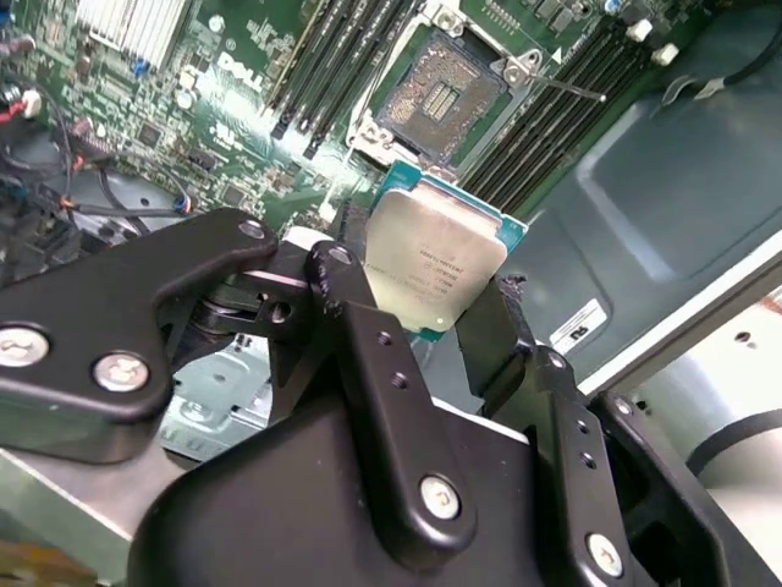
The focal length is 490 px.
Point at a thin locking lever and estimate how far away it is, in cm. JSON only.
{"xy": [568, 86], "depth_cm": 26.6}
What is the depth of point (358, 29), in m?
0.251
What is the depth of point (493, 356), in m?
0.133
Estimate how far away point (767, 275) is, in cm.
16.2
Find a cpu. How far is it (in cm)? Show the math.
Position in the image: (434, 259)
Edges: (367, 222), (484, 287)
Span in pixels = sqrt((484 - 367)^2 + (287 - 222)^2) = 134 px
True span ≈ 4.2 cm
Distance from the camera = focal length * true span / span in pixels = 490 * 4.2 / 134 = 15.4 cm
